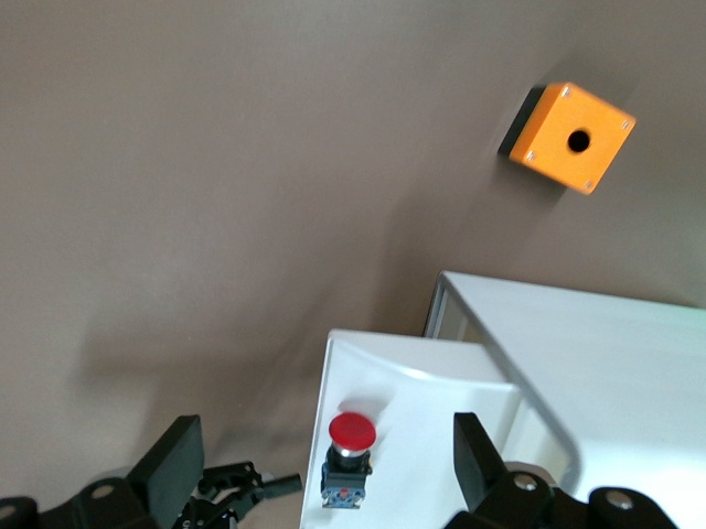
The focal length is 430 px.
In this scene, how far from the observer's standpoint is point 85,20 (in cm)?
37.1

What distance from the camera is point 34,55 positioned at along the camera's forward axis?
37.8 cm

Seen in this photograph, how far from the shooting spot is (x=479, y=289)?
1.427ft

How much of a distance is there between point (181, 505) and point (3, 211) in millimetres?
440

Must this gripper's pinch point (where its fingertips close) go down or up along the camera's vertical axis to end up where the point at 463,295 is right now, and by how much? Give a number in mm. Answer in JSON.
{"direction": "up", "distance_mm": 31}

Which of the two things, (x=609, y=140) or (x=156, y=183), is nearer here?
(x=609, y=140)

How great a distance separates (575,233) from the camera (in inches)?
18.72

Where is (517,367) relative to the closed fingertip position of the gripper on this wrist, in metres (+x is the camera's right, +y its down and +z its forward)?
(0.122, 0.010, 0.127)

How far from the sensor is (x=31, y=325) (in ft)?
1.55

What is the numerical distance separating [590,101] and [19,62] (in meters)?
0.51

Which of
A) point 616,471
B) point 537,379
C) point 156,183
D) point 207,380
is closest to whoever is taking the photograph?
point 616,471

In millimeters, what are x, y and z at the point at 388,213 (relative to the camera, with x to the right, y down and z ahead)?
(35, -56, 453)

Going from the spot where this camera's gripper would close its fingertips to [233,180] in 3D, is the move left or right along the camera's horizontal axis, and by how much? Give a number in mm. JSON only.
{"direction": "left", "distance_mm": 113}

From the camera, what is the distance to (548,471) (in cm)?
26.7

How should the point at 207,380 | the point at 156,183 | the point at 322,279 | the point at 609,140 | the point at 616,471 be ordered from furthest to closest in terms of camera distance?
the point at 207,380, the point at 322,279, the point at 156,183, the point at 609,140, the point at 616,471

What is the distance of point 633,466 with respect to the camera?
0.748 feet

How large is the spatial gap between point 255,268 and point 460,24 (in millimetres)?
315

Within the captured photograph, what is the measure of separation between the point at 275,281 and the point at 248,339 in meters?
0.08

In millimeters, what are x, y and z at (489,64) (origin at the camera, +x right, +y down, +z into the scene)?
(128, -193, 405)

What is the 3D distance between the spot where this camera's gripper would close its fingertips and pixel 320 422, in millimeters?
199

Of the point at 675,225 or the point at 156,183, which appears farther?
the point at 675,225

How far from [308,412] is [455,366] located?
29.6 cm

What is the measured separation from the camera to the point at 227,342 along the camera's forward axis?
498 millimetres

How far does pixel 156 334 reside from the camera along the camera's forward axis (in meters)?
0.49

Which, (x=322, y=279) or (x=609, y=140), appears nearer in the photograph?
(x=609, y=140)

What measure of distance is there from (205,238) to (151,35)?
0.19m

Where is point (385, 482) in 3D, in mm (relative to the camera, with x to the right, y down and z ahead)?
(27, 194, 382)
